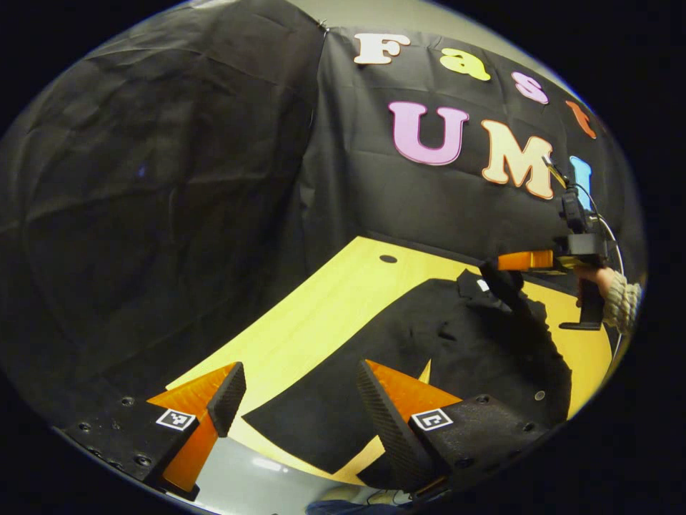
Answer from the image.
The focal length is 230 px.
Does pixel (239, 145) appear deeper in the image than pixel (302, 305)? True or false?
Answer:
True.
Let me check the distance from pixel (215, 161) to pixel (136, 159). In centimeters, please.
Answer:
A string stretched from pixel (215, 161) to pixel (136, 159) would measure 19.9 cm.
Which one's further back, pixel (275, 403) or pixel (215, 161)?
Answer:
Ranking pixel (275, 403) and pixel (215, 161) by depth, the farther comes out as pixel (215, 161).
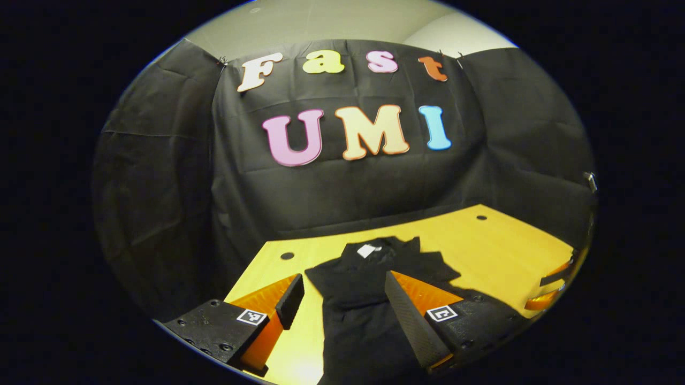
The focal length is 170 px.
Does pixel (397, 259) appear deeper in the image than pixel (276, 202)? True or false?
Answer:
False.
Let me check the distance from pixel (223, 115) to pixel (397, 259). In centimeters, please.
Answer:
A string stretched from pixel (223, 115) to pixel (397, 259) would measure 110.7 cm.
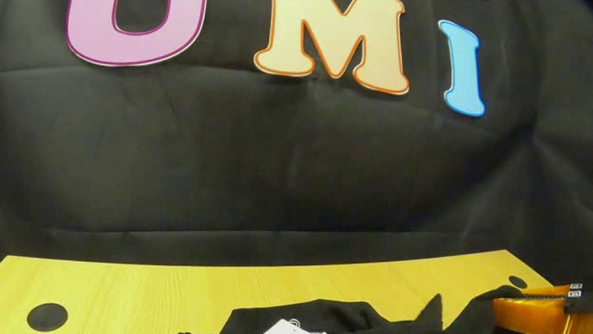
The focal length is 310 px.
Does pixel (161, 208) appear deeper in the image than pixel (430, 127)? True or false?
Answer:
False.
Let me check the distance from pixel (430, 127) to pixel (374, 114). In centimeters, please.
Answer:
A string stretched from pixel (430, 127) to pixel (374, 114) would measure 15.2 cm.
